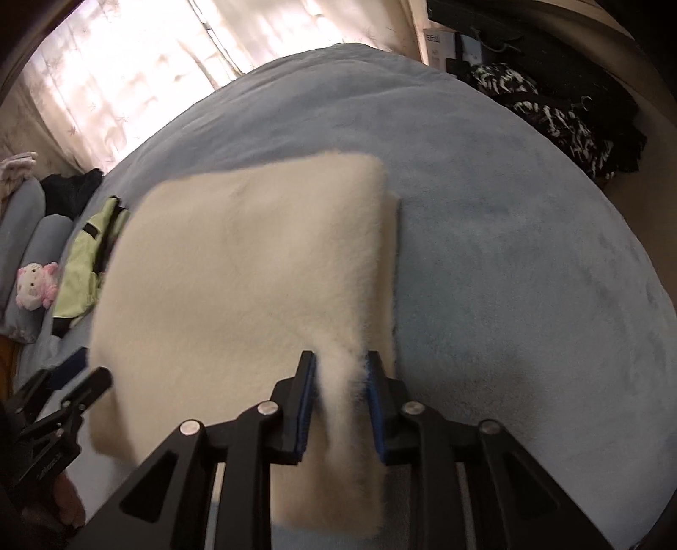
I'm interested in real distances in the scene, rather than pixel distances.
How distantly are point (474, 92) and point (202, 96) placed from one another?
1.185 metres

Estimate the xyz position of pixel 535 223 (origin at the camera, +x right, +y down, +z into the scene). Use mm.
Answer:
(168, -58, 170)

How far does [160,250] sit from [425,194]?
0.764ft

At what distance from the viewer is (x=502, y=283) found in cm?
15.6

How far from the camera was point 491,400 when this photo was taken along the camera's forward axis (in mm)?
122

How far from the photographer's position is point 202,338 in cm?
13.3

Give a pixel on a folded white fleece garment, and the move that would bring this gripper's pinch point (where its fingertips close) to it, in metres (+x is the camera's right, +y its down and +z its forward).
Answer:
(245, 261), offset (-0.058, -0.054, 0.019)

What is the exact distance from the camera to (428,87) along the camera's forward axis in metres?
0.331

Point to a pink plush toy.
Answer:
(36,287)

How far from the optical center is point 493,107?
10.36 inches

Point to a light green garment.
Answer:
(85, 261)

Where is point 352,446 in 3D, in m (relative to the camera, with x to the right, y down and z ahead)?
(0.005, 0.068, 0.098)

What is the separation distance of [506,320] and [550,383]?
0.053m

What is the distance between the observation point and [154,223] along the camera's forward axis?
19.8cm

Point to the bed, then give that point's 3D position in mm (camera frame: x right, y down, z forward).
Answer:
[508, 261], at (125, -22, 162)

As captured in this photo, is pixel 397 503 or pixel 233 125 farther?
pixel 233 125

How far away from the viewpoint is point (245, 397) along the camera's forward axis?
11.6cm

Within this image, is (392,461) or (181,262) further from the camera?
(181,262)

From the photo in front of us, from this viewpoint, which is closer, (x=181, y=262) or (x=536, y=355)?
(x=536, y=355)

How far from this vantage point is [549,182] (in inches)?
7.23

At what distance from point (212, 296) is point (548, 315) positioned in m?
0.219
